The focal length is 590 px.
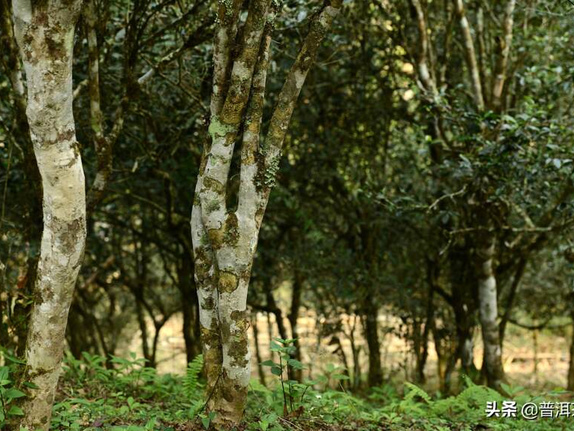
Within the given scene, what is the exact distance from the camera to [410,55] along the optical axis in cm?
738

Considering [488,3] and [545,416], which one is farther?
[488,3]

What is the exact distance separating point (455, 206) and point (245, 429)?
14.9ft

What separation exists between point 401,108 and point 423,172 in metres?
1.31

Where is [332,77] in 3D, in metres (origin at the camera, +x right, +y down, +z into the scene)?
(0.72, -2.20, 9.39)

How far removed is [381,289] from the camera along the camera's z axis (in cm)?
955

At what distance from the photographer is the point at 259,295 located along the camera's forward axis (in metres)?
10.2

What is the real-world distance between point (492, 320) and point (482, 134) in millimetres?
2443

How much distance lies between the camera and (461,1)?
706 cm

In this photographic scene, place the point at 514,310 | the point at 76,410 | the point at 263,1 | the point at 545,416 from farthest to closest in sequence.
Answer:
the point at 514,310 > the point at 545,416 > the point at 76,410 > the point at 263,1

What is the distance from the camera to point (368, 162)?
9648mm

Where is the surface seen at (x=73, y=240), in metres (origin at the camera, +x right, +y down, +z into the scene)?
(-1.26, 0.15, 3.49)

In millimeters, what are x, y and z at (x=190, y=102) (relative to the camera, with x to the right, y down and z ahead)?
(-1158, -1351, 7058)

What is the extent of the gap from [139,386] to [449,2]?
687 centimetres

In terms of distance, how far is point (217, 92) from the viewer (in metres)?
4.11

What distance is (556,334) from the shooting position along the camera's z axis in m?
16.1

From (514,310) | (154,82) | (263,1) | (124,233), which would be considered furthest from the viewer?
(514,310)

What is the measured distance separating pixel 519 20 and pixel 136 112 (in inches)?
225

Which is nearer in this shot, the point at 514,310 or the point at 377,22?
the point at 377,22

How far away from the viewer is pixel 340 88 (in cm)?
954

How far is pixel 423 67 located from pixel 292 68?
11.8 feet

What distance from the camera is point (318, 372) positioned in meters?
14.3

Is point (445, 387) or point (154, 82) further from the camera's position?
point (445, 387)
